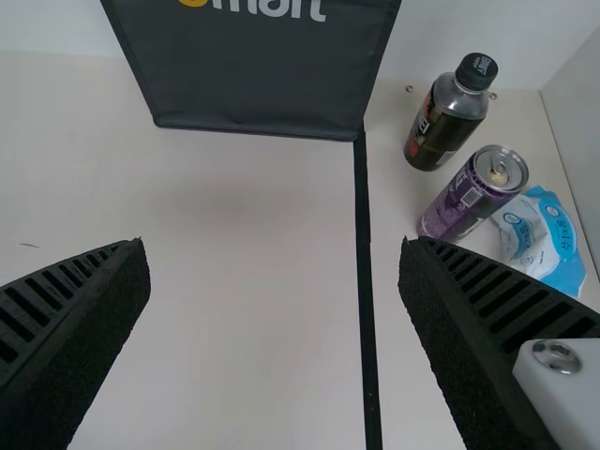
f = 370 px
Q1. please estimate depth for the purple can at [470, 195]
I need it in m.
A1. about 0.367 m

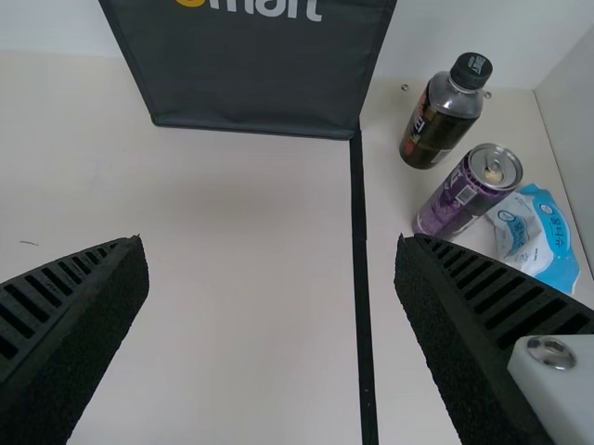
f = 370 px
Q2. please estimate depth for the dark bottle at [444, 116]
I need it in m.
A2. about 0.430 m

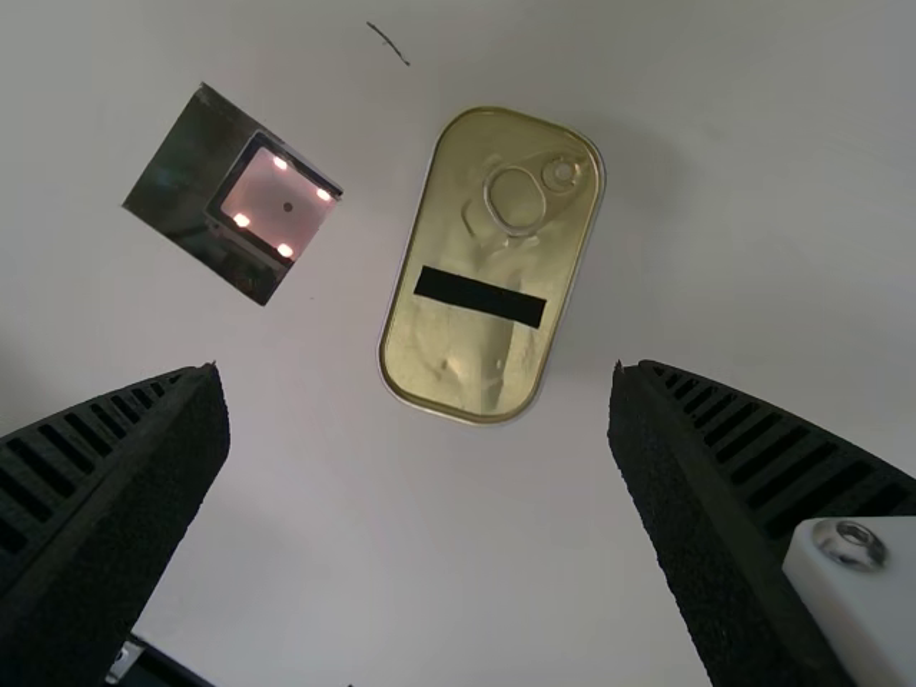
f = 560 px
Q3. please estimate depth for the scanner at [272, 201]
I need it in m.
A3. about 0.227 m

